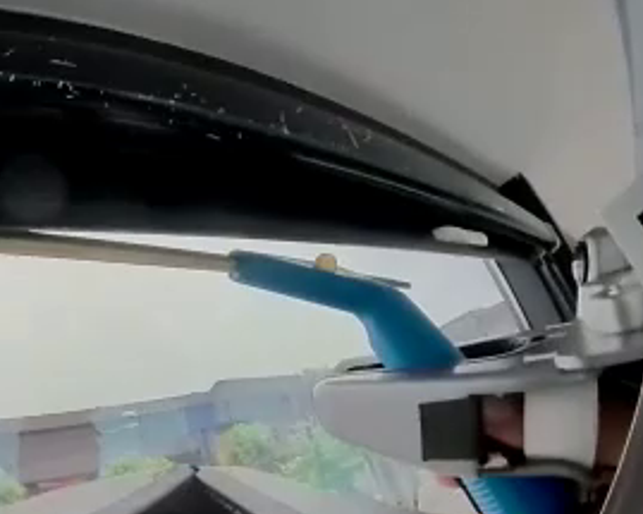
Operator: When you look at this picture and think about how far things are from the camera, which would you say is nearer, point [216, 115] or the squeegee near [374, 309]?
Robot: point [216, 115]
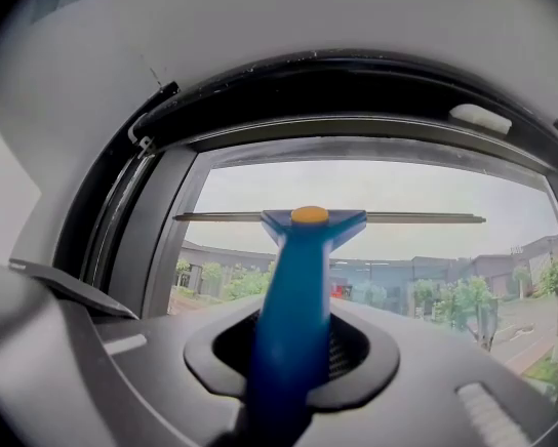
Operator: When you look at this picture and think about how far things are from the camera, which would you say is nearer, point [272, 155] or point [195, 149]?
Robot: point [272, 155]
